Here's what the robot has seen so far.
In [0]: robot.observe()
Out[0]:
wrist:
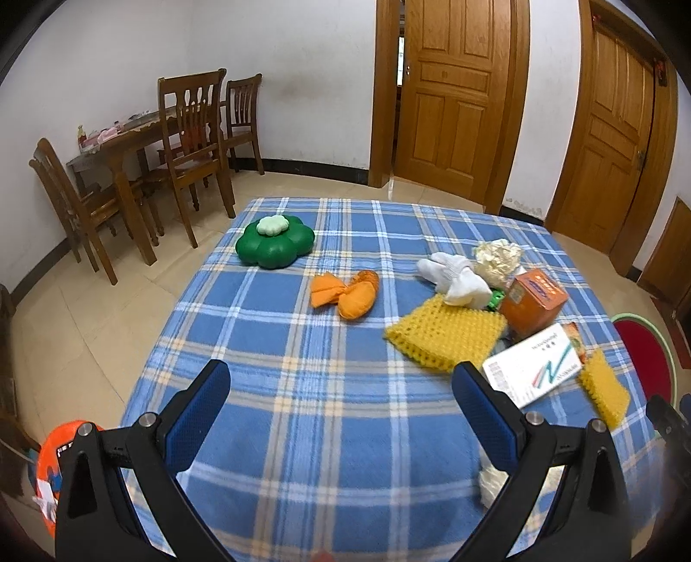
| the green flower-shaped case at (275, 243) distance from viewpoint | 11.4 inches |
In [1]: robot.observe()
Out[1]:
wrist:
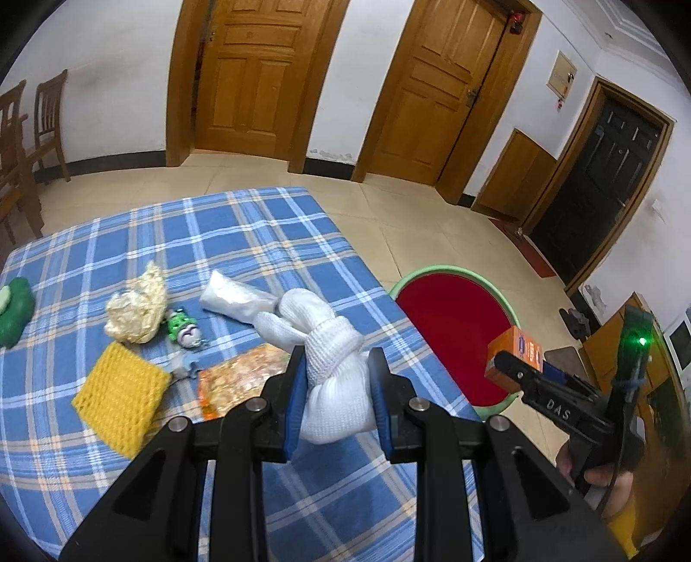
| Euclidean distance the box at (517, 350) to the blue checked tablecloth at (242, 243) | 12.7 inches |
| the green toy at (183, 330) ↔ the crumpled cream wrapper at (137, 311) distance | 1.8 inches |
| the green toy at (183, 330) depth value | 7.4 inches |
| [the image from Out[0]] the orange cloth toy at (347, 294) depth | 9.4 inches |
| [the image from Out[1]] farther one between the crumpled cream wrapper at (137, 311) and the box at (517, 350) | the box |
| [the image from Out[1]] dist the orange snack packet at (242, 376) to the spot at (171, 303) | 4.5 inches |
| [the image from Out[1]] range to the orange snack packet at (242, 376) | 7.0 inches |
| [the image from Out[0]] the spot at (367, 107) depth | 59.9 inches |
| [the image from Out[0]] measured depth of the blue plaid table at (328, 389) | 7.6 inches |
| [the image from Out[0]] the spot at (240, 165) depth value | 87.1 inches |
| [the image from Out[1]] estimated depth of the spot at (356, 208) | 61.0 inches |
